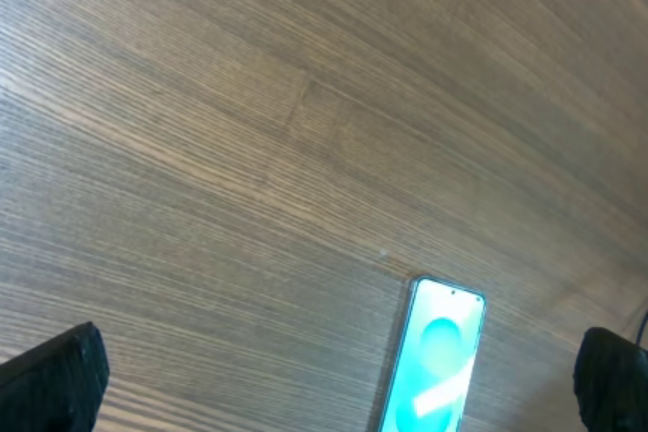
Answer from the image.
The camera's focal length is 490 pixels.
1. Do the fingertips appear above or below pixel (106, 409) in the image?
above
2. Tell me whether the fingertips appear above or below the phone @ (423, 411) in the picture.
above
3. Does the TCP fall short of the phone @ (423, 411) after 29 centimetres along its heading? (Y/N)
N
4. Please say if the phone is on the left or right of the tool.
right
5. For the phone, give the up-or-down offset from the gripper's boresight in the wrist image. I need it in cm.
down by 24 centimetres
